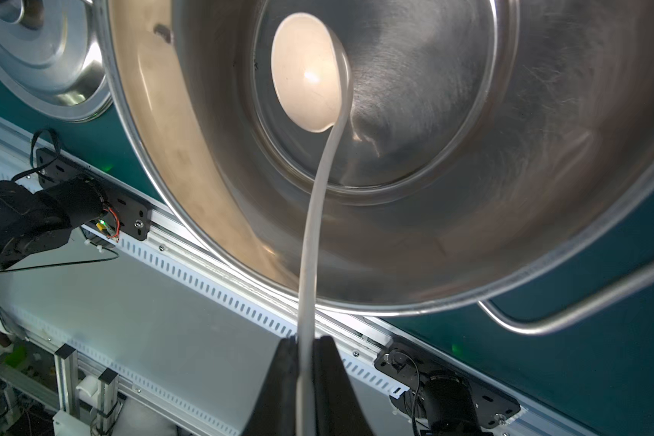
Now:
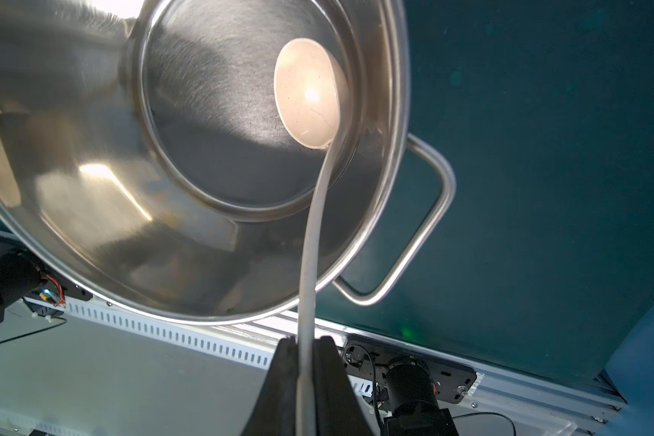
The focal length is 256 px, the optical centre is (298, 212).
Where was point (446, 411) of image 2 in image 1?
[490, 435]
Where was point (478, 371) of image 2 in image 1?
[522, 404]
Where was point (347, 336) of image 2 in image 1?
[393, 337]
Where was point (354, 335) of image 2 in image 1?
[400, 337]
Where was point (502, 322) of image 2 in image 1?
[566, 364]
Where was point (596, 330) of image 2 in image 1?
out of view
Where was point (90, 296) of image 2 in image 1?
[145, 237]
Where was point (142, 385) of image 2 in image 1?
[173, 330]
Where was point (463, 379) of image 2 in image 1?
[505, 408]
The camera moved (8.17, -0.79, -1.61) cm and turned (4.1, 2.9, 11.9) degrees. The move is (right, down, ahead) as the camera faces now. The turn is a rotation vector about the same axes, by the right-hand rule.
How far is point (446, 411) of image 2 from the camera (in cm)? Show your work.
Same point in image 1: (490, 435)
Lens distortion: small, but non-square pixels can throw off triangulation
Estimated depth ≈ 31.9 cm
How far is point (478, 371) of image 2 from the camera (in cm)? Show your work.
Same point in image 1: (522, 404)
Lens distortion: small, but non-square pixels can throw off triangulation
Estimated depth ≈ 38.4 cm
